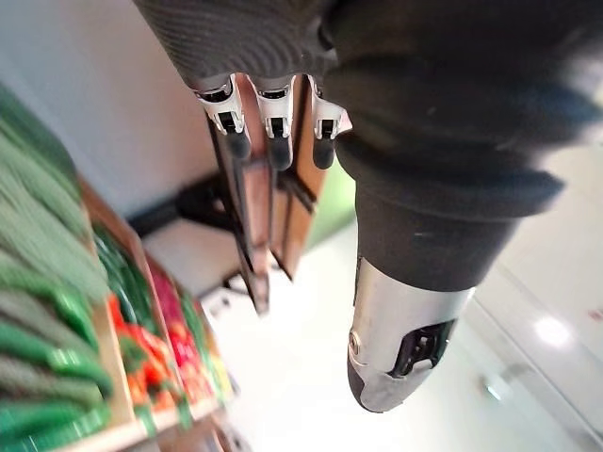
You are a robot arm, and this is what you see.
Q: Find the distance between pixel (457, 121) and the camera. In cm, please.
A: Estimated at 5.3 cm.
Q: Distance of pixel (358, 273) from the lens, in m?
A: It's roughly 0.100 m from the lens.
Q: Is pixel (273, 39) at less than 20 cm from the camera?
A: Yes.
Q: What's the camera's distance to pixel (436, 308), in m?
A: Maybe 0.087 m.
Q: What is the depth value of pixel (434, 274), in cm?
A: That's 8.0 cm.
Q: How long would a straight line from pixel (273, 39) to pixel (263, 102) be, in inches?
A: Somewhere around 3.5 in.
